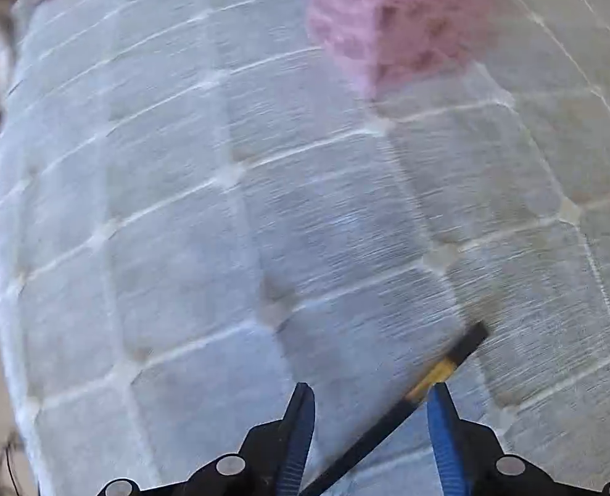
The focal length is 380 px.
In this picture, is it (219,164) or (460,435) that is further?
(219,164)

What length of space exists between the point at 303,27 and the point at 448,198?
0.460ft

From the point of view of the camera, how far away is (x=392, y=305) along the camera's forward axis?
14.3cm

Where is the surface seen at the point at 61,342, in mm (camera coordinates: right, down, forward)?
(-125, 41, 159)

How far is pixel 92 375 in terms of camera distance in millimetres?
150

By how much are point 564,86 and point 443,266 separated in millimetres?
144

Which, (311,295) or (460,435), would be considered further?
(311,295)

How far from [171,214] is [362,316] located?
3.93 inches

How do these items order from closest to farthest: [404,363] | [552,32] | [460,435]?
1. [460,435]
2. [404,363]
3. [552,32]

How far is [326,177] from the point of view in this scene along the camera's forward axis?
0.166 meters

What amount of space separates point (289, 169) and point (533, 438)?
15.5 centimetres

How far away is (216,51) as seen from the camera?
0.206m

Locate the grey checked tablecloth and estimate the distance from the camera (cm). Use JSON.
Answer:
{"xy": [263, 244], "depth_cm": 15.9}

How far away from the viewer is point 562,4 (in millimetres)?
200

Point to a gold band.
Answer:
(424, 386)

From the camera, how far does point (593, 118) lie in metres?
0.162

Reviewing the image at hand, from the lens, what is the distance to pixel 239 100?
0.189 metres

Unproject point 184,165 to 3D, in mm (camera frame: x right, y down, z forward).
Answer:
(-61, -42, 180)

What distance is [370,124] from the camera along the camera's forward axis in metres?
0.173
